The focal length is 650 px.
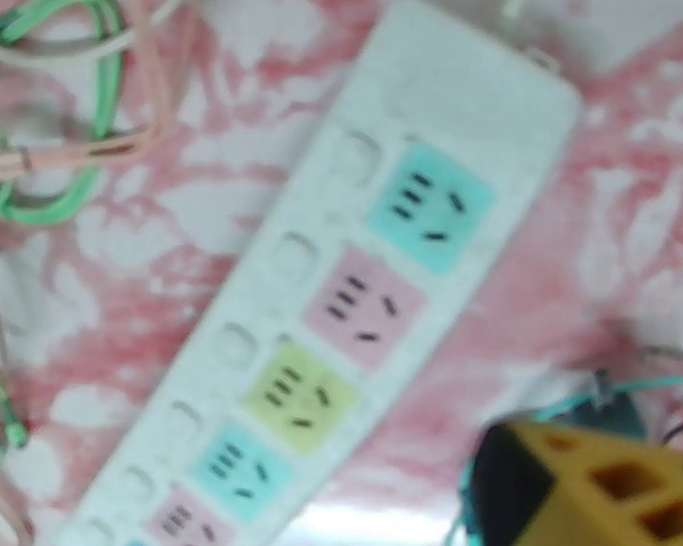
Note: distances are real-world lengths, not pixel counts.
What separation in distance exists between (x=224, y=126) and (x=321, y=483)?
6.00 inches

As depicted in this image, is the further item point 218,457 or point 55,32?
point 55,32

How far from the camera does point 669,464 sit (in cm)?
8.0

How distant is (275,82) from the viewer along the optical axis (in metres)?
0.257

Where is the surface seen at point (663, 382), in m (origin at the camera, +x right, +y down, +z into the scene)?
(0.128, 0.047, 0.223)

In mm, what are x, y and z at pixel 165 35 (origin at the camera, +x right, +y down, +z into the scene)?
(-78, -107, 270)

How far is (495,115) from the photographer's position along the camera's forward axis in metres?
0.205

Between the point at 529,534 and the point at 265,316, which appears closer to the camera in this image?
the point at 529,534

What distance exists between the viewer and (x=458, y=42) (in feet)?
0.675

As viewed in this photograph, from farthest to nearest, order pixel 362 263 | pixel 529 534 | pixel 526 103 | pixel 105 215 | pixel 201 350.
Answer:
1. pixel 105 215
2. pixel 201 350
3. pixel 362 263
4. pixel 526 103
5. pixel 529 534

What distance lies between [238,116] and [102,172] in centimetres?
7.5

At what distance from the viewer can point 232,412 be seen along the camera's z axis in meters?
0.244

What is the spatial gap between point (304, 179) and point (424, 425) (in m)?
0.110

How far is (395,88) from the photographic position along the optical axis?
0.214 metres

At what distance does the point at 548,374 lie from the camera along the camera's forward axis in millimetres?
239

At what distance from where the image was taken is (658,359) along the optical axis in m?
0.225

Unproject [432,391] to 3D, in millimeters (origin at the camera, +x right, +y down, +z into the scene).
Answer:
(38, 47, 253)

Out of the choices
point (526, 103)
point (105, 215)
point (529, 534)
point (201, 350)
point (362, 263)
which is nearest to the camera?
point (529, 534)

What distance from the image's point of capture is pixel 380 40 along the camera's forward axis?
0.213 metres

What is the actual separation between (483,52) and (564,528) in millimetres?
165

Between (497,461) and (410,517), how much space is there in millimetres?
176

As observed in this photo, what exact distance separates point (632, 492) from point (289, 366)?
0.539 ft

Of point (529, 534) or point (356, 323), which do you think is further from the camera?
point (356, 323)
